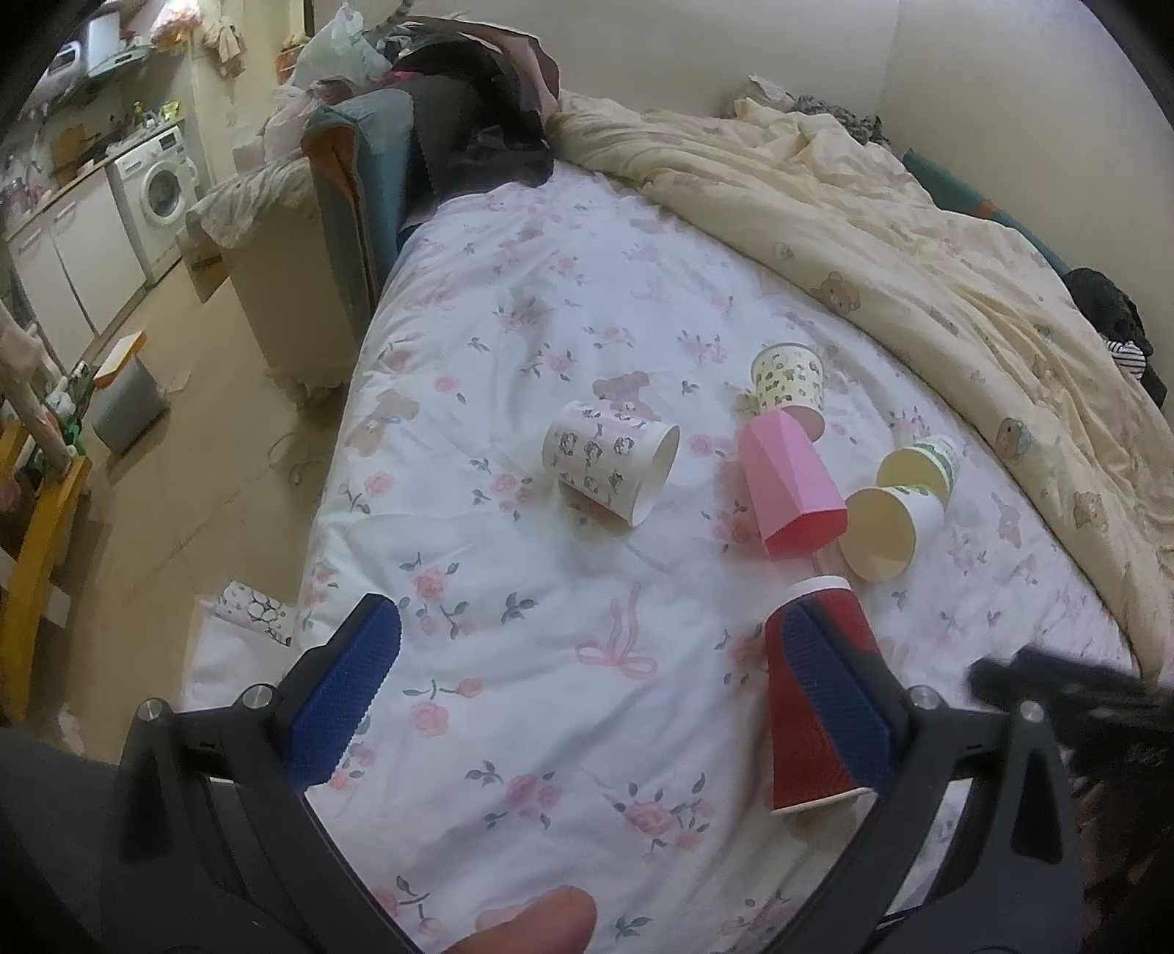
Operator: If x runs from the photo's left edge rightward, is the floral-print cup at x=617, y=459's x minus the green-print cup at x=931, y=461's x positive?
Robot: no
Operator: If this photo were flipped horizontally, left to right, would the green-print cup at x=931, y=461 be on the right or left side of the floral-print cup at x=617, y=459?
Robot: left
